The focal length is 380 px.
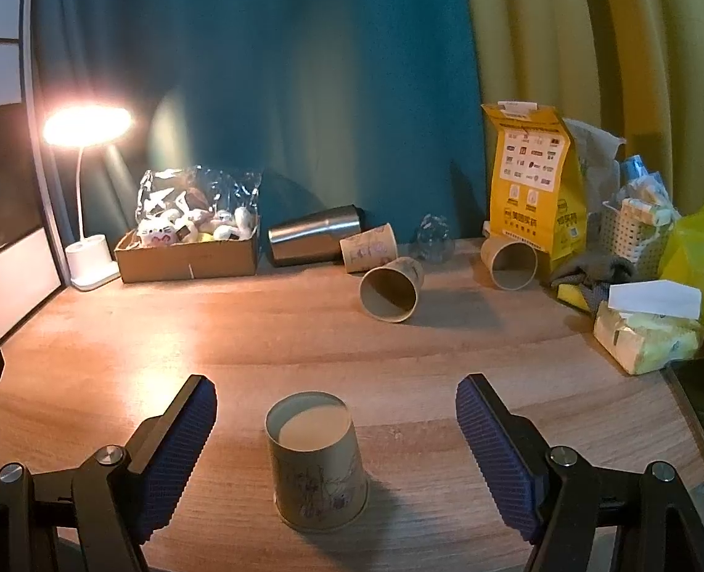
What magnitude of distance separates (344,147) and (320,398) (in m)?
0.518

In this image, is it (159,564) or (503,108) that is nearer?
(159,564)

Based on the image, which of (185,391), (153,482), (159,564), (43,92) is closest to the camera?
(153,482)

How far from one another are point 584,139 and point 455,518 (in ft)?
1.839

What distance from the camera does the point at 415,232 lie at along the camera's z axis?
69.7 cm

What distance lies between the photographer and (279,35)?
0.536 m

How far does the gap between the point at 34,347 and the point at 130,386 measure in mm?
228

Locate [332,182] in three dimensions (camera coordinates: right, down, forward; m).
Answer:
(-0.035, -0.189, 0.680)

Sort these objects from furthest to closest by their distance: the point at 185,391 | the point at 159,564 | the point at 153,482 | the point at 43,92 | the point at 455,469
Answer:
1. the point at 43,92
2. the point at 455,469
3. the point at 159,564
4. the point at 185,391
5. the point at 153,482

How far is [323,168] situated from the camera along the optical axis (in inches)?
26.29

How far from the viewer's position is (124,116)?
0.540 meters

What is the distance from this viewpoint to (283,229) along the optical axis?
62.1cm

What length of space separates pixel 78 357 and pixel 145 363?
113 millimetres

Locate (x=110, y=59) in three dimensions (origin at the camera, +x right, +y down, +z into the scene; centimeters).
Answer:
(-43.4, -40.9, 49.6)

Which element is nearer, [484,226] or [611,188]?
[611,188]

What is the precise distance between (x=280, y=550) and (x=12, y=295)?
0.596 meters

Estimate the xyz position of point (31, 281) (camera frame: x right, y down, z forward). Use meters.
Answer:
(-0.569, -0.003, 0.500)

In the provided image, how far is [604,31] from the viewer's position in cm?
49.2

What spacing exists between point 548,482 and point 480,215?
0.713 m

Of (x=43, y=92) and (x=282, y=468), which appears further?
(x=43, y=92)

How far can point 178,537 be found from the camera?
0.210 metres

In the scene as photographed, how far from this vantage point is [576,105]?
22.68 inches

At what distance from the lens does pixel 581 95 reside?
1.861 ft
